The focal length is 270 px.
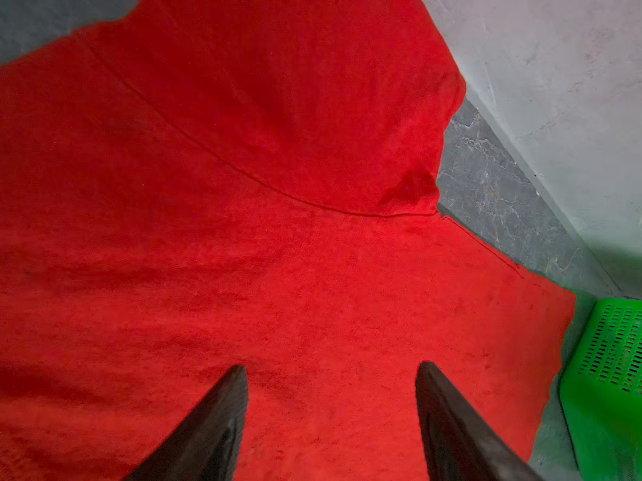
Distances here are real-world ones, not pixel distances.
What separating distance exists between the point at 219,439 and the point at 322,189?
0.120m

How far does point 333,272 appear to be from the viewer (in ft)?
0.566

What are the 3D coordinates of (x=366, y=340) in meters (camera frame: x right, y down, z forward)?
(0.033, 0.067, 0.194)

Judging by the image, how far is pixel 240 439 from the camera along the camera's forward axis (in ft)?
0.299

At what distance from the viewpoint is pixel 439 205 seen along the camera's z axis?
0.709 feet

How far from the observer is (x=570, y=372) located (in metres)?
0.395

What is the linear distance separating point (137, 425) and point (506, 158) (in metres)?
0.334

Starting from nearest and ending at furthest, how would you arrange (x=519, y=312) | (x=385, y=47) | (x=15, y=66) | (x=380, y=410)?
(x=15, y=66) → (x=385, y=47) → (x=380, y=410) → (x=519, y=312)

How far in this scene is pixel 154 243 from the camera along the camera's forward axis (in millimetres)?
125

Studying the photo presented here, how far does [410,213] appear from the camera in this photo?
0.198 meters

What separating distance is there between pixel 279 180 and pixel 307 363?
107 millimetres

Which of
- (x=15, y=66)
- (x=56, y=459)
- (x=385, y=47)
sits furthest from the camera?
(x=385, y=47)

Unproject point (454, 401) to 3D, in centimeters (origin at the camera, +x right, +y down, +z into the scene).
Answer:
(3.6, 4.0, 7.2)

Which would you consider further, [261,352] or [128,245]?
[261,352]

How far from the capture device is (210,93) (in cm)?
12.7

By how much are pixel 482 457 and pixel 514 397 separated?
0.367m

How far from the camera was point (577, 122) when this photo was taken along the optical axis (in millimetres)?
231

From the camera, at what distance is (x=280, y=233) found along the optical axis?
15.2 cm

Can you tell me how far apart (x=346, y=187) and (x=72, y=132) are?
129 mm

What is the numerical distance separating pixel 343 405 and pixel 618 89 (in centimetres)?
30.1

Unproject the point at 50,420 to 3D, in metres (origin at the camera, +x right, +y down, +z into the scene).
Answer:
(-0.108, 0.068, 0.116)

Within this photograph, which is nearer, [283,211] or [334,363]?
[283,211]

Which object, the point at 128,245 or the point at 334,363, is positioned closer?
the point at 128,245
